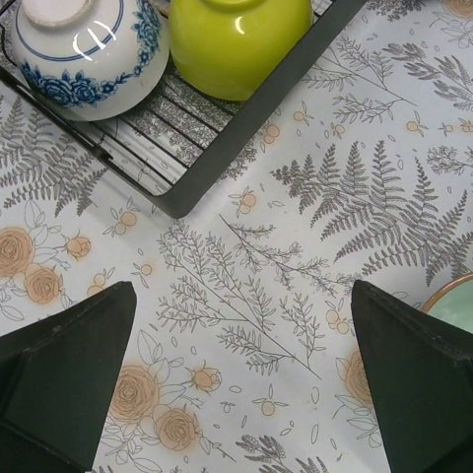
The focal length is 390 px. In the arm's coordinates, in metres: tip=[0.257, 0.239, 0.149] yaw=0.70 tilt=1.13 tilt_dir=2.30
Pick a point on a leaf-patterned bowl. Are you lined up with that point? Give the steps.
Leaf-patterned bowl: at (93, 54)
Where the gripper would land if lowered straight down: (259, 314)
Error right in the image ≈ -0.104 m
Error up in the image ≈ 0.165 m
Image right, in the arm's axes = (cos(yaw), sin(yaw)) = (cos(0.70), sin(0.70)) = (0.765, 0.644)
Image up, in the arm's axes = (-sin(yaw), cos(yaw)) = (-0.644, 0.765)
Move = error right * image right + error up * image up = -0.104 * (0.765, 0.644) + 0.165 * (-0.644, 0.765) = (-0.186, 0.059) m
Target = tip + move = (0.257, 0.239) + (-0.186, 0.059) = (0.071, 0.298) m
Length of the move = sqrt((-0.186)^2 + 0.059^2) = 0.195 m
Lined up (within 0.02 m)? 0.195 >= 0.02, so no
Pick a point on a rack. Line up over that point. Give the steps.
Rack: at (173, 143)
Where the gripper would land if lowered straight down: (259, 314)
Error right in the image ≈ -0.066 m
Error up in the image ≈ 0.134 m
Image right, in the arm's axes = (cos(yaw), sin(yaw)) = (cos(0.70), sin(0.70)) = (0.765, 0.644)
Image up, in the arm's axes = (-sin(yaw), cos(yaw)) = (-0.644, 0.765)
Move = error right * image right + error up * image up = -0.066 * (0.765, 0.644) + 0.134 * (-0.644, 0.765) = (-0.137, 0.060) m
Target = tip + move = (0.257, 0.239) + (-0.137, 0.060) = (0.120, 0.299) m
Length of the move = sqrt((-0.137)^2 + 0.060^2) = 0.150 m
Lined up before moving (within 0.02 m)? 0.150 >= 0.02, so no
